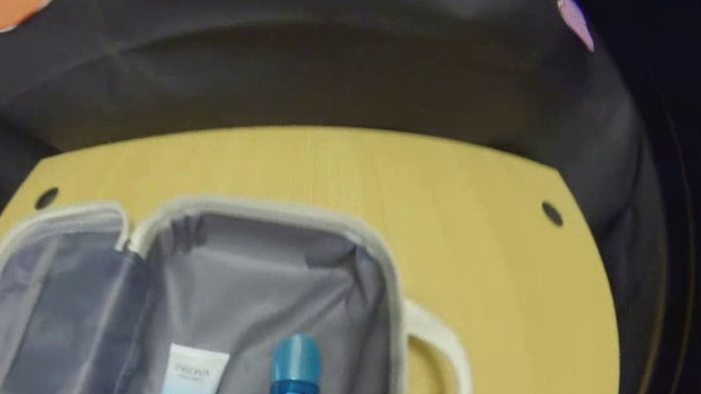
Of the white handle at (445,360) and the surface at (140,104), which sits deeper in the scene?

As for the white handle at (445,360) and the surface at (140,104), the farther away is the surface at (140,104).

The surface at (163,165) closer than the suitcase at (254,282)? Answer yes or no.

No.

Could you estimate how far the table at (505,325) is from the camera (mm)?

Measured from the camera, the table at (505,325) is 333mm away.

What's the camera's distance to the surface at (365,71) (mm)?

The surface at (365,71) is at a depth of 554mm.

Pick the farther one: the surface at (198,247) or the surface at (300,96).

Measured from the camera, the farther of the surface at (198,247) and the surface at (300,96) is the surface at (300,96).

